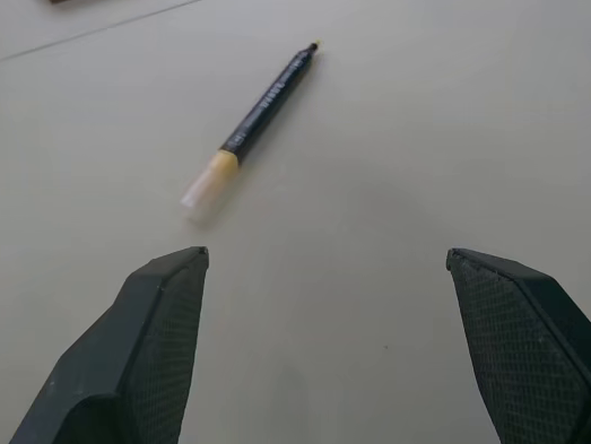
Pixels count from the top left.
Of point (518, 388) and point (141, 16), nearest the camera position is point (518, 388).
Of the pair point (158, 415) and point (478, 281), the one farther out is point (478, 281).
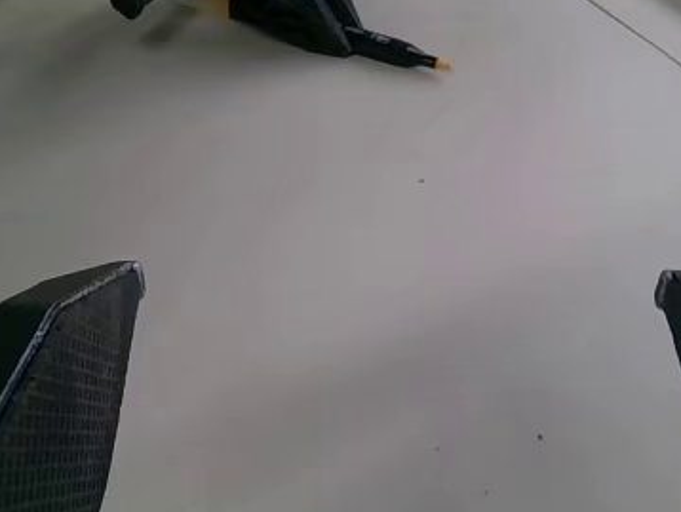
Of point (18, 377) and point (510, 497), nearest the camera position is point (18, 377).
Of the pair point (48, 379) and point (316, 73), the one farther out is point (316, 73).
